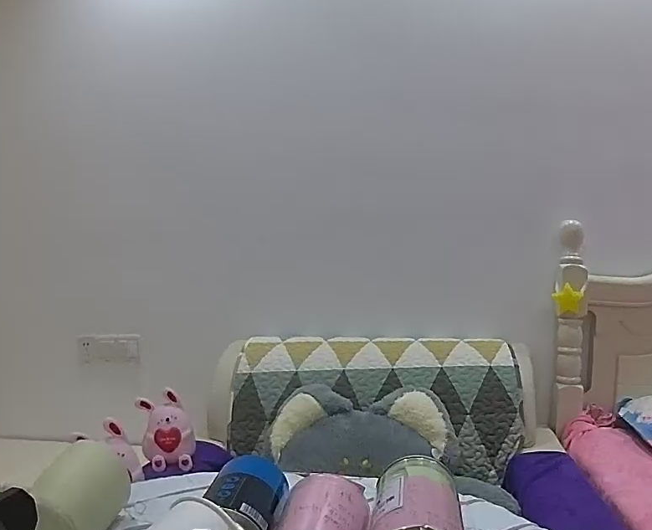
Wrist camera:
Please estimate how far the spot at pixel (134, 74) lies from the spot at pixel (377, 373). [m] roughly 1.18 m
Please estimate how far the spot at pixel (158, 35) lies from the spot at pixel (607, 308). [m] roughly 1.51 m
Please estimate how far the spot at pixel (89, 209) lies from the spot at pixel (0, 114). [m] roughly 0.66 m
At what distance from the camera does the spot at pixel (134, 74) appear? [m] roughly 1.48 m
